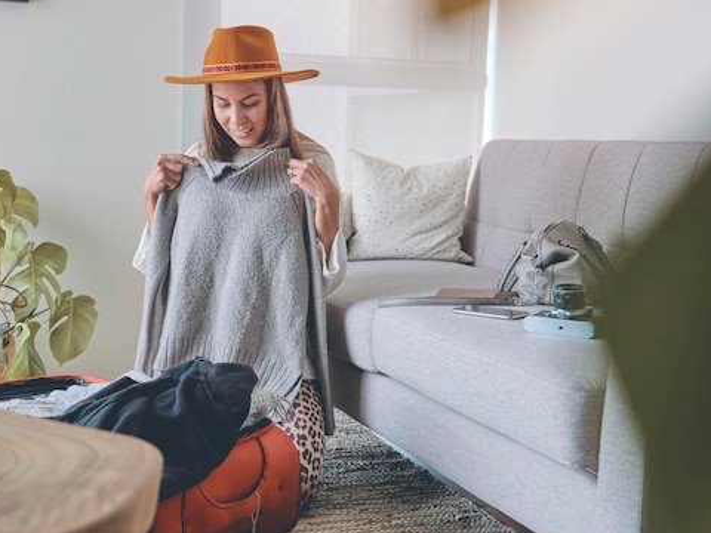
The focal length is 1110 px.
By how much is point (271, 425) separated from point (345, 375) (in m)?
0.58

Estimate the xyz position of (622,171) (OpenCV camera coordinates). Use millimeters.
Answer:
(113, -40, 472)

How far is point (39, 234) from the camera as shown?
128 inches

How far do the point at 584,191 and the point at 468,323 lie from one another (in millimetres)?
339

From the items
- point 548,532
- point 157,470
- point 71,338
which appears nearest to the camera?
point 157,470

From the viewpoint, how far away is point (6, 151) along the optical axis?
126 inches

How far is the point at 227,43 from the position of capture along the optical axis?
7.92ft

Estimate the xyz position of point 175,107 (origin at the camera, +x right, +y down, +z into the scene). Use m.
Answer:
(-0.55, -0.49, 3.37)

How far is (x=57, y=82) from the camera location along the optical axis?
3.23m

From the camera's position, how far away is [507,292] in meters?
2.43

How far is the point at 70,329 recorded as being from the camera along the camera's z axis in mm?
2939

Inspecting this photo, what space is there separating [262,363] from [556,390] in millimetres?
807

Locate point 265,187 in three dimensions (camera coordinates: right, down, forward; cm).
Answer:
(-19, -17, 239)

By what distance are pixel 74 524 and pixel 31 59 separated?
116 inches

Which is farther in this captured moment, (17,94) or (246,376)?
(17,94)

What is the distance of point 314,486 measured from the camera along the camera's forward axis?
7.14 ft

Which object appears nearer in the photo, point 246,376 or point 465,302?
point 246,376

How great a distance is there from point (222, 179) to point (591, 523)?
1.11 meters

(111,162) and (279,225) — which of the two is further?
(111,162)

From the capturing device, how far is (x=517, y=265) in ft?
8.08

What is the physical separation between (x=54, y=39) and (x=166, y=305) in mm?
1144

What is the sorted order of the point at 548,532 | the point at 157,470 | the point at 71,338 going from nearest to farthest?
the point at 157,470 → the point at 548,532 → the point at 71,338

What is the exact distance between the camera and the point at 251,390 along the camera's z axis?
6.42 ft
